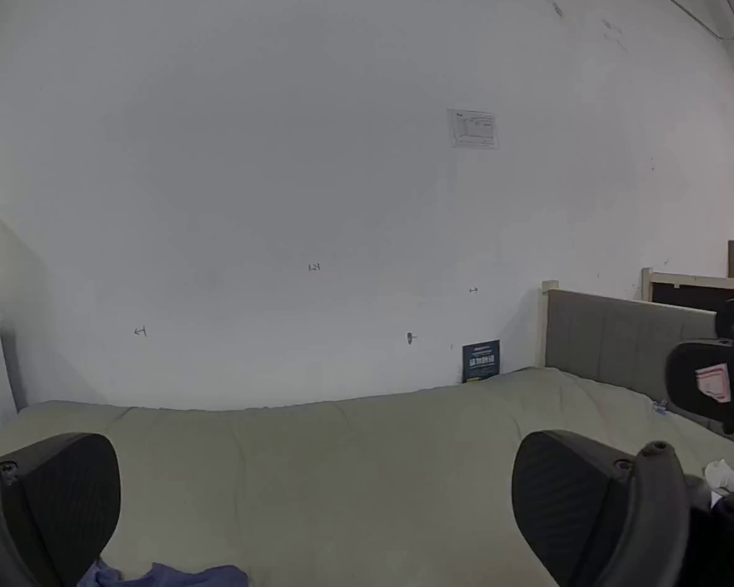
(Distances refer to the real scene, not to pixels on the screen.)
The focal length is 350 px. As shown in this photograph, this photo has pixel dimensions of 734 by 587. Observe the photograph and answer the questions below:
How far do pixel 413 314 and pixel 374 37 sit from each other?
109.6 centimetres

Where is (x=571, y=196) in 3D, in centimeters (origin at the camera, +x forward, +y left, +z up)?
(143.9, -95.6, 42.2)

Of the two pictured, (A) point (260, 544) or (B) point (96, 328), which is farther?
(B) point (96, 328)

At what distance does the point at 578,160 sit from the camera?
4.707 feet

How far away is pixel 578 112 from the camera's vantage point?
141.8 centimetres

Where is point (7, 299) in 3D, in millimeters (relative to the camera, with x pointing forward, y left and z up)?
(922, 1438, -66)

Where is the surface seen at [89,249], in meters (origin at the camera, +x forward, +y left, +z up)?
(1.006, 0.995, 0.141)

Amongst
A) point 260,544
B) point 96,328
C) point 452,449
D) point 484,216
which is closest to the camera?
point 260,544

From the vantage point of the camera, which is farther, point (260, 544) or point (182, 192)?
point (182, 192)

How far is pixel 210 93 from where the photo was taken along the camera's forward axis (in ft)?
3.442

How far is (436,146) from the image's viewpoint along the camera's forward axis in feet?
4.137

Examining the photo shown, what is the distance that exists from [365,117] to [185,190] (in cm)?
70.2

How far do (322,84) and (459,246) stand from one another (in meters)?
0.796

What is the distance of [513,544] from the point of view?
500 mm

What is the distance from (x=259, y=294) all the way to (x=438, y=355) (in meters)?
0.704

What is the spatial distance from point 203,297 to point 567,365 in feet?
4.440

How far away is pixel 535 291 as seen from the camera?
143.0 centimetres

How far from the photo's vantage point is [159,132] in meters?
1.023

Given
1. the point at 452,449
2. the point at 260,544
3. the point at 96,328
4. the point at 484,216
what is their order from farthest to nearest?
the point at 484,216, the point at 96,328, the point at 452,449, the point at 260,544

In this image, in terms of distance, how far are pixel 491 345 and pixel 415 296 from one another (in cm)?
40.5

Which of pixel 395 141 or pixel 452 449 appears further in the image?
pixel 395 141

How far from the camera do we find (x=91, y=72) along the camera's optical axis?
2.995 feet

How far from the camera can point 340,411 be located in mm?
1114
